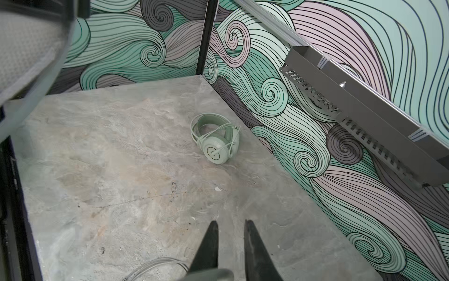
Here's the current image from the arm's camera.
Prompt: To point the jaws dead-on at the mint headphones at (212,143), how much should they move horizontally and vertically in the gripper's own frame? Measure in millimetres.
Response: left by 54, down by 165

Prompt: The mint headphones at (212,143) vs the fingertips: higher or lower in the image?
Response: higher

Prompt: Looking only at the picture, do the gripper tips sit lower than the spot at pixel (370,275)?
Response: no

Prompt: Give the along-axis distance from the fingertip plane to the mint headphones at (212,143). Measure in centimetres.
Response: 40.1

